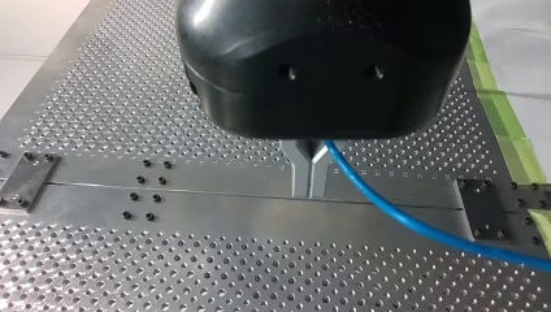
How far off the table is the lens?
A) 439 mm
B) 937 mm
A)

